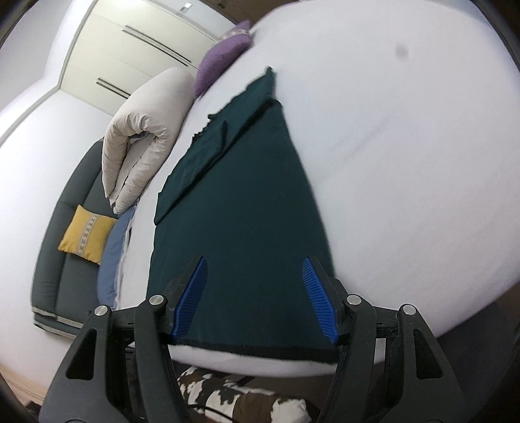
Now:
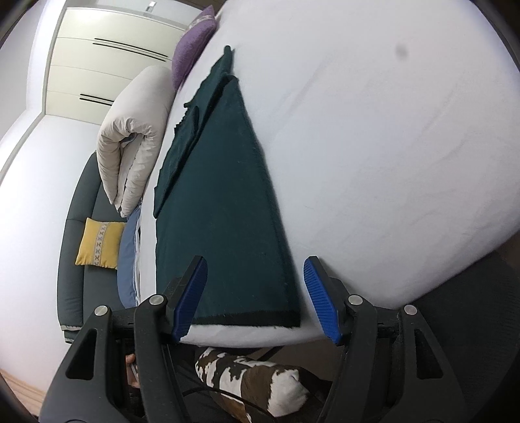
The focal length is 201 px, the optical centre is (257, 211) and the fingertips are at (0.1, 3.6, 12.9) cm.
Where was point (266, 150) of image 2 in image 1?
[318, 191]
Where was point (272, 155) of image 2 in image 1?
[325, 197]
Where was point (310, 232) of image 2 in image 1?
[366, 275]
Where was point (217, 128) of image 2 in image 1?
[252, 151]
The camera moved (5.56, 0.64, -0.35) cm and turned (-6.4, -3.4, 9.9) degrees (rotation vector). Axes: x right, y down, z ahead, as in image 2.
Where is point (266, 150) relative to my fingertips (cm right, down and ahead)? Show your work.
Same point in image 1: (318, 191)
Lens distortion: small
Corrected for the turn = (318, 191) rotated by (6.4, 3.4, -9.9) degrees = (326, 156)
Disparity in x = 326 - 266 = 60 px
Pixels from centre = 326 - 257 = 69 px
Depth = (focal length × move right - pixels from centre × move ahead) / disparity = (201 × 5.56 - 69 × (-0.35)) / 60 = (1117.56 - (-24.15)) / 60 = 1141.71 / 60 = 19.0 cm
Right of the camera = (x - centre x) × depth / focal length = (266 - 257) × 19.0 / 201 = 0.9 cm
Down from the camera = (y - centre y) × depth / focal length = (150 - 211) × 19.0 / 201 = -5.8 cm
From the fingertips = (right, down, depth) - fingertips = (0.9, -5.8, 19.0) - (0.1, 3.6, 12.9) = (0.8, -9.4, 6.1) cm
Between the fingers? no
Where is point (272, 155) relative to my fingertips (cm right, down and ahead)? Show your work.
Same point in image 1: (325, 197)
Lens distortion: small
Corrected for the turn = (325, 197) rotated by (6.4, 3.4, -9.9) degrees = (334, 161)
Disparity in x = 334 - 272 = 62 px
Pixels from centre = 334 - 257 = 77 px
Depth = (focal length × move right - pixels from centre × move ahead) / disparity = (201 × 5.56 - 77 × (-0.35)) / 62 = (1117.56 - (-26.95)) / 62 = 1144.51 / 62 = 18.5 cm
Right of the camera = (x - centre x) × depth / focal length = (272 - 257) × 18.5 / 201 = 1.4 cm
Down from the camera = (y - centre y) × depth / focal length = (155 - 211) × 18.5 / 201 = -5.2 cm
From the fingertips = (right, down, depth) - fingertips = (1.4, -5.2, 18.5) - (0.1, 3.6, 12.9) = (1.3, -8.8, 5.6) cm
Between the fingers? no
